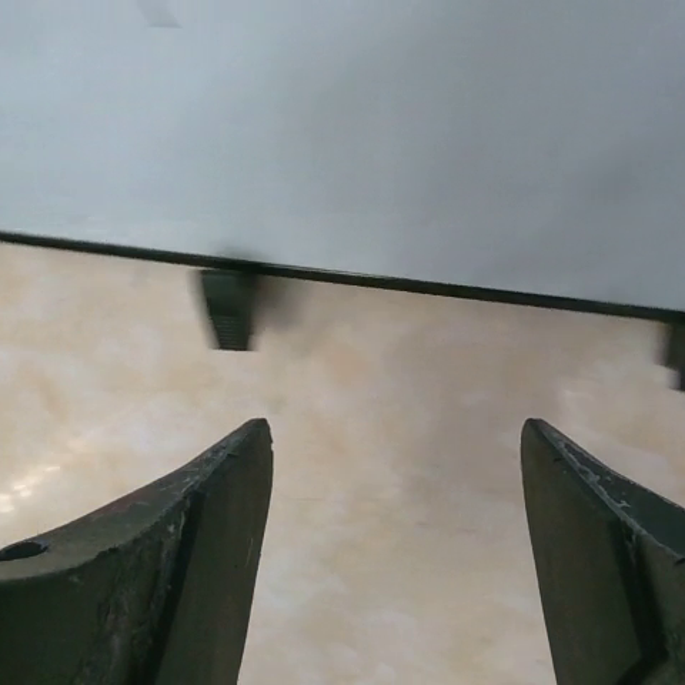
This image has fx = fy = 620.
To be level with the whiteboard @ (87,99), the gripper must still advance 5 centimetres.
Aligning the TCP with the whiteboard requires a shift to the left.
